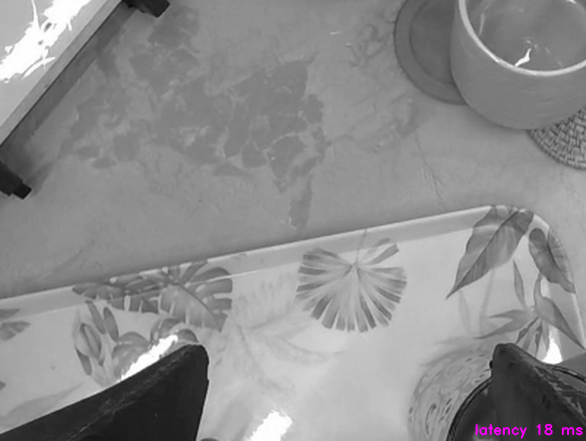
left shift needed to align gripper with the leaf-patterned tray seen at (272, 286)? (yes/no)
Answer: Yes.
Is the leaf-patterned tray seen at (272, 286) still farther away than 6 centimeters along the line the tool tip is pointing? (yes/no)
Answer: Yes.
